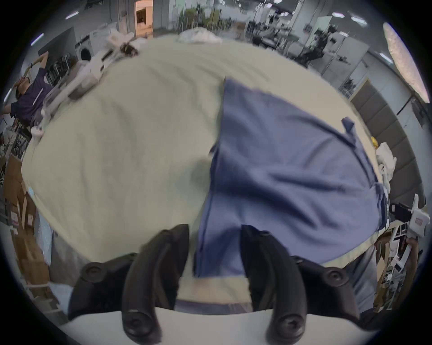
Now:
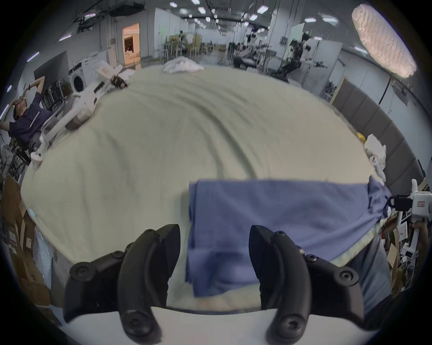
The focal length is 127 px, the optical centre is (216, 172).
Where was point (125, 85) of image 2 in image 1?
[136, 53]
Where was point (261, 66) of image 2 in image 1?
[281, 48]
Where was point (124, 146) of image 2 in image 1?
[130, 114]
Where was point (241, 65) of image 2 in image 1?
[260, 44]
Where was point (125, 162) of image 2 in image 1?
[131, 131]
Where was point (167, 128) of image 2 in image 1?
[180, 96]
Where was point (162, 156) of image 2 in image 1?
[174, 126]
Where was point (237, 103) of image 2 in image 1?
[258, 80]
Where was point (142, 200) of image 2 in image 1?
[147, 175]
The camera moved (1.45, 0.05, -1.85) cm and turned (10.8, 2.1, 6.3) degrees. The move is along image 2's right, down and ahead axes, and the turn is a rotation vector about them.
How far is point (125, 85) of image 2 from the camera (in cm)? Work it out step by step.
Same point in image 1: (136, 53)
Lens distortion: too large to triangulate
Estimated depth ≈ 40.1 cm
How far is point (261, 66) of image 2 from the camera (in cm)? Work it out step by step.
Same point in image 1: (281, 48)
Lens distortion: too large to triangulate
Estimated depth ≈ 287.2 cm
